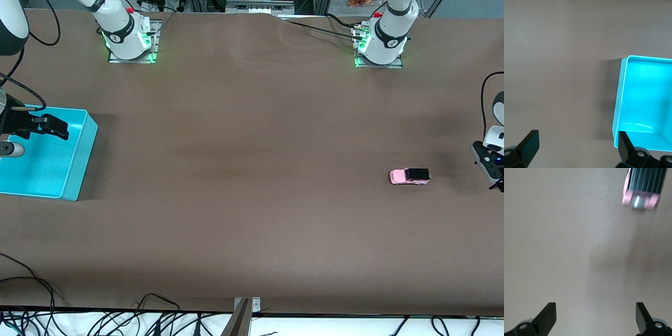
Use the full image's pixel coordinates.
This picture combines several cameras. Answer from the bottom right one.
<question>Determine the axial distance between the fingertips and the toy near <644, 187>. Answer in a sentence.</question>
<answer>The along-axis distance from the fingertips to the toy near <644, 187> works out to 0.5 inches.</answer>
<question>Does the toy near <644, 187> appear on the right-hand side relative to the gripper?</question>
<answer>Yes.</answer>
